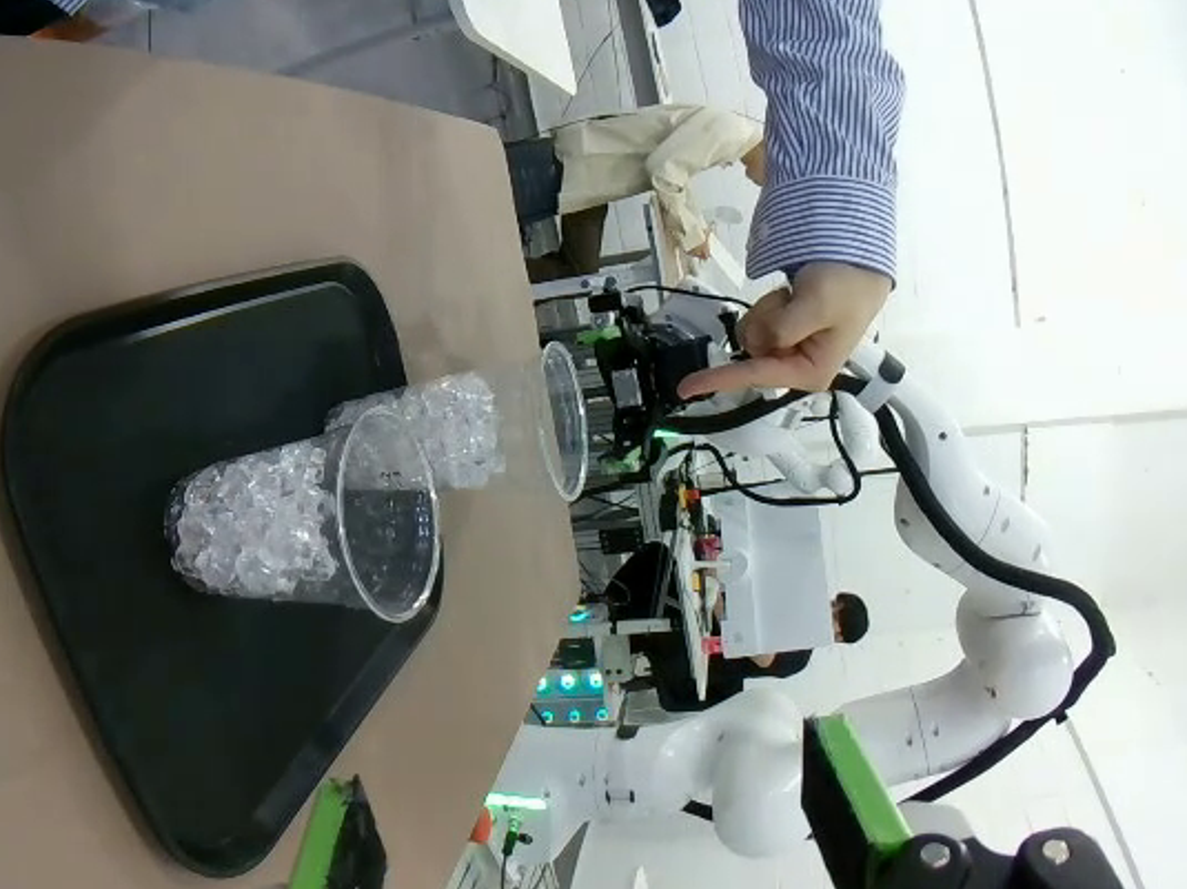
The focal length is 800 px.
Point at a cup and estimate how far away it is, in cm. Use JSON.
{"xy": [320, 519], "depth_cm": 30.8}
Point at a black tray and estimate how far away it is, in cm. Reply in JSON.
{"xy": [220, 701], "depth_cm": 37.2}
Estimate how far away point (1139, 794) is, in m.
2.789
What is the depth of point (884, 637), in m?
4.440
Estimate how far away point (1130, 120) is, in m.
3.134
